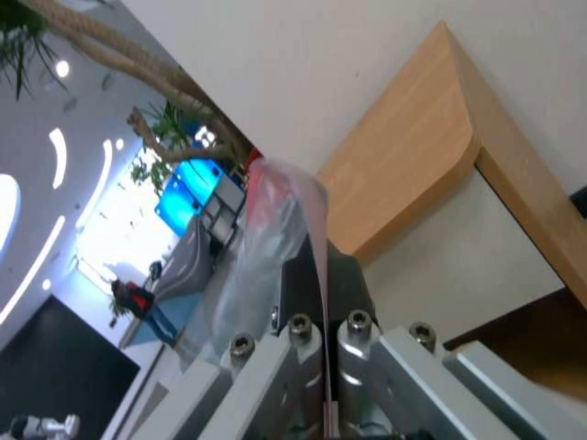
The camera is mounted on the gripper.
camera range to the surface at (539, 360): 479 mm
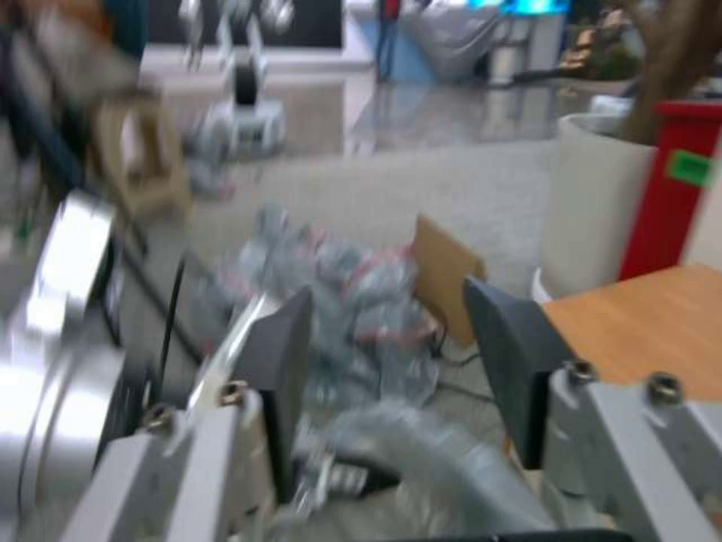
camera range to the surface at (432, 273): 1185 mm
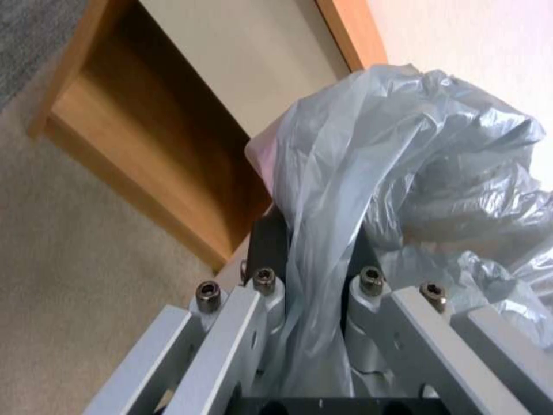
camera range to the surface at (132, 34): 535 mm
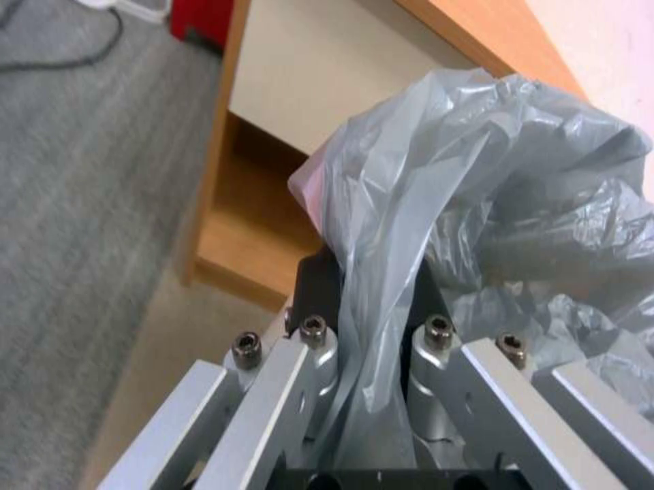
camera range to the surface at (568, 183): 134 mm
